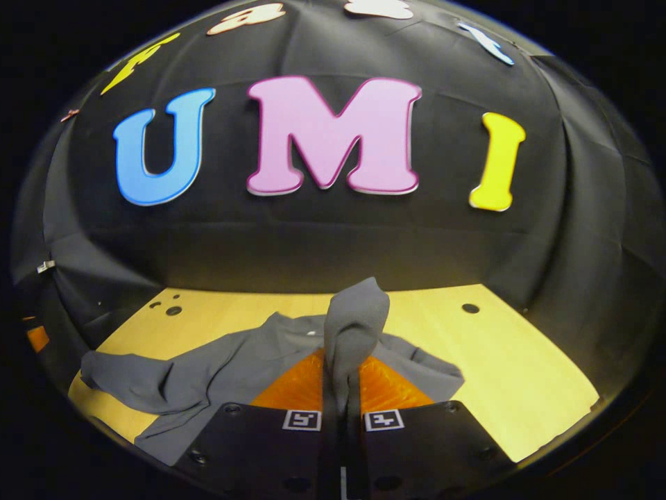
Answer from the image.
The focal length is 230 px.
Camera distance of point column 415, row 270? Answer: 592 mm
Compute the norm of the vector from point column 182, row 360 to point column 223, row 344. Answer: 109 mm
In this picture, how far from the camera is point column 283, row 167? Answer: 415 mm
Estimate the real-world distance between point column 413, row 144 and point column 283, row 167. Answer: 276 mm
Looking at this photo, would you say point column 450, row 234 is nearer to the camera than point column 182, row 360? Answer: No
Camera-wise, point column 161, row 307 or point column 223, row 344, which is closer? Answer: Point column 223, row 344
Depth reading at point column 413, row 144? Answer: 401 mm
